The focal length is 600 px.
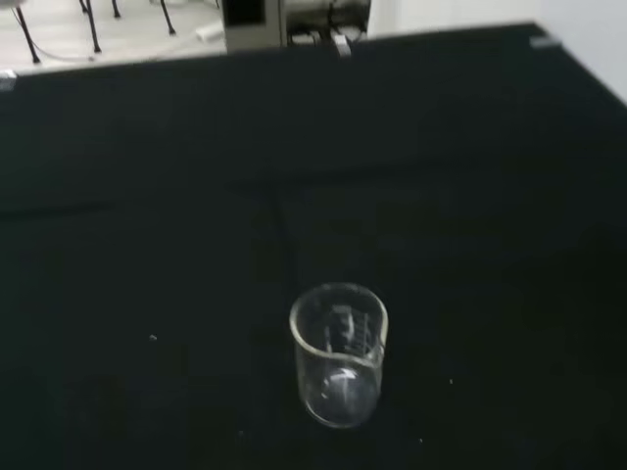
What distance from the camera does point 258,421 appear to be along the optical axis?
1.534ft

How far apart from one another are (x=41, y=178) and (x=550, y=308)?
566mm

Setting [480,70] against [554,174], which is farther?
[480,70]

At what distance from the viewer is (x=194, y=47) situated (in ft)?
8.74

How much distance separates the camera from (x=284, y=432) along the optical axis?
46.1 cm

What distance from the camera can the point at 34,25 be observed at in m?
2.84

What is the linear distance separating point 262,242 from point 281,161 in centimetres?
14.2

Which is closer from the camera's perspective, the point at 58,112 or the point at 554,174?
the point at 554,174

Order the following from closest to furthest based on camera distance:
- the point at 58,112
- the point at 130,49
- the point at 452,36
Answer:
1. the point at 58,112
2. the point at 452,36
3. the point at 130,49

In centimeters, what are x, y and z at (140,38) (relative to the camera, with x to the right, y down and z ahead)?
(-79.4, -89.5, 272.9)

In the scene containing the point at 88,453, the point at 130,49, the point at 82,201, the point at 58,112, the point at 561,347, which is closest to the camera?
the point at 88,453

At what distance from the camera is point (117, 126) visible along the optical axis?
77.7 cm

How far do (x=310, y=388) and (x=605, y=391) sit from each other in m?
0.24

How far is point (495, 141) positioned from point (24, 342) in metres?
0.56

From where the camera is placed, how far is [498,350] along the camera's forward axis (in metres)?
0.52

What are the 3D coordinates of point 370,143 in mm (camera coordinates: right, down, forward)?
(68, -115, 745)

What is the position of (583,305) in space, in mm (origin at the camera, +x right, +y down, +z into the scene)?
(243, 64, 550)

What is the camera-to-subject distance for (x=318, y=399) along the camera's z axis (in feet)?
1.46

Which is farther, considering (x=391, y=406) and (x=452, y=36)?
(x=452, y=36)

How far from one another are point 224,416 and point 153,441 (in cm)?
5.5

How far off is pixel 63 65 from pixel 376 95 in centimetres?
214.4

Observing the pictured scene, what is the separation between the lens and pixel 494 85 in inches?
33.18

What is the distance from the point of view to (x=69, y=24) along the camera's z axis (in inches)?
111.83
